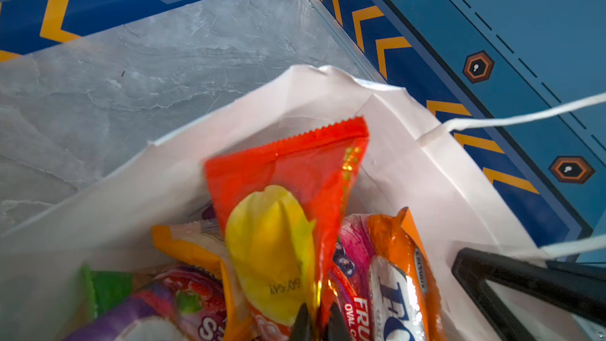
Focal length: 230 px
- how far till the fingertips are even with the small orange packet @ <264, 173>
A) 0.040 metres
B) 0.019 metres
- A) 0.040 metres
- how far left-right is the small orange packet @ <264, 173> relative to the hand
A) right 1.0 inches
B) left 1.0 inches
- B) left 1.0 inches
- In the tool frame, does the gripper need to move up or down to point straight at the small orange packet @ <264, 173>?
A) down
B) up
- B) up
